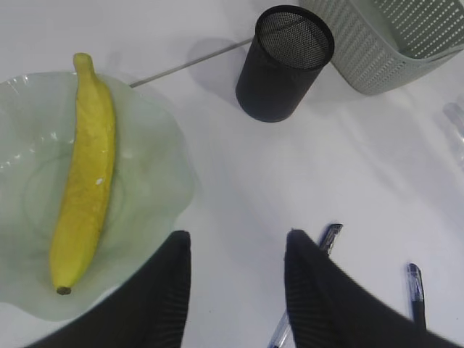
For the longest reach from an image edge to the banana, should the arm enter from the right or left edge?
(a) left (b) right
(b) right
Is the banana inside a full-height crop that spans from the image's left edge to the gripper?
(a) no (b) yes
(b) yes
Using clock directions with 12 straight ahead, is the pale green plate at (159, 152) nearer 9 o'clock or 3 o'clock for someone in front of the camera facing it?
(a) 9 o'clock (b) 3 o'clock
(b) 3 o'clock
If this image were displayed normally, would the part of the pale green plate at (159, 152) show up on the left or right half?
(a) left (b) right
(a) left
